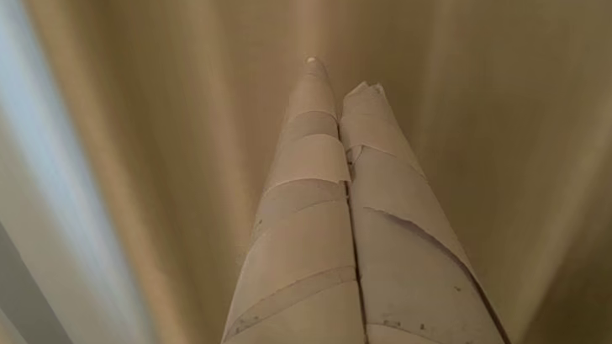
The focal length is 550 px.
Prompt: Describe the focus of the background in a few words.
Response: Soft and blurry

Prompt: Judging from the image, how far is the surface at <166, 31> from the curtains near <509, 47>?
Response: Straight line: 35.6 centimetres.

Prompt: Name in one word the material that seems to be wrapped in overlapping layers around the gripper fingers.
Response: Tape

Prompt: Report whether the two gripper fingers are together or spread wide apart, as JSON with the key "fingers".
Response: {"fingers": "together"}

